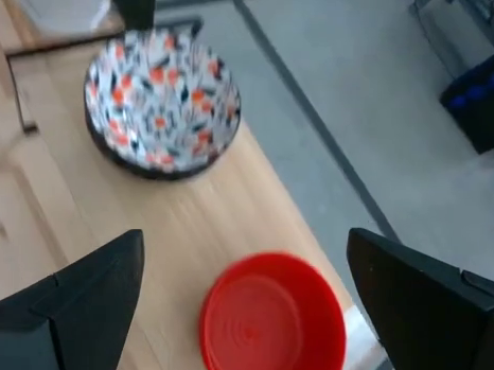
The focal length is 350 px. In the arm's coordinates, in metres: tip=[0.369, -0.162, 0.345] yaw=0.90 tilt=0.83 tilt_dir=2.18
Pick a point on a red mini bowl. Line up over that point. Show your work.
Red mini bowl: at (272, 317)
Where the gripper would land: (163, 309)
Offset right in the image ~ 0.096 m
Offset up in the image ~ -0.005 m
Image right, in the arm's axes = (cos(yaw), sin(yaw)) = (cos(0.90), sin(0.90)) = (0.622, 0.783)
Image up, in the arm's axes = (-sin(yaw), cos(yaw)) = (-0.783, 0.622)
Move = offset right * image right + offset up * image up = 0.096 * (0.622, 0.783) + (-0.005) * (-0.783, 0.622) = (0.064, 0.072) m
Goal = tip + move = (0.369, -0.162) + (0.064, 0.072) = (0.433, -0.090) m
Length of the move = sqrt(0.064**2 + 0.072**2) = 0.096 m
Already lined up (within 0.02 m)? 0.096 >= 0.02, so no
